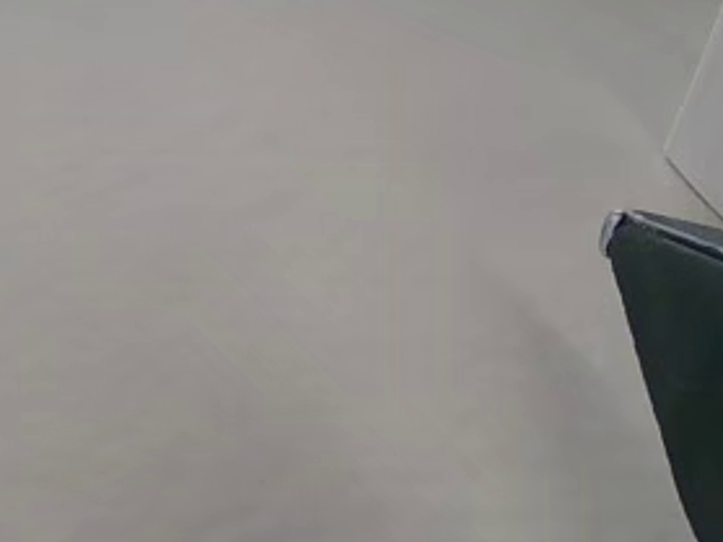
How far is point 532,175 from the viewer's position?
0.167m

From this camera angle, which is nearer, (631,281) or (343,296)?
(631,281)

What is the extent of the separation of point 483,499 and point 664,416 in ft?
0.101

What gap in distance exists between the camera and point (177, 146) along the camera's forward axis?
0.537 feet

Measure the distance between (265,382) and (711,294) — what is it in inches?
2.40

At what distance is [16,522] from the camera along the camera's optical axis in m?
0.118

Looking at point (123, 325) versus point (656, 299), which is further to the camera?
point (123, 325)

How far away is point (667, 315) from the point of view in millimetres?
103

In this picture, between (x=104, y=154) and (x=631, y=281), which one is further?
(x=104, y=154)

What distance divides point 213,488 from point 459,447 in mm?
31

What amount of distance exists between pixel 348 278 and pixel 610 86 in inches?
2.53

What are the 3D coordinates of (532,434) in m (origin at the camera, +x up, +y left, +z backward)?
(-0.020, -0.021, -0.135)

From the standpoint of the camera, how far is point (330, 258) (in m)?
0.151

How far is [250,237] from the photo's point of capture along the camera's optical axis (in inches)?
5.97

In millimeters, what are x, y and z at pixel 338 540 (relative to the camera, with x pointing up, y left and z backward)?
(-31, 3, -123)

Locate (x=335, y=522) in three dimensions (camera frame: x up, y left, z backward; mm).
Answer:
(-30, 3, -124)

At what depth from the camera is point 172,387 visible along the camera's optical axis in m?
0.133

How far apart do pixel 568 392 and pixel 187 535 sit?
5.3 cm

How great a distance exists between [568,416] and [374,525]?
0.098 feet

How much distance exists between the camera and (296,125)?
169 mm

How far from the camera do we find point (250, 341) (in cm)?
14.0
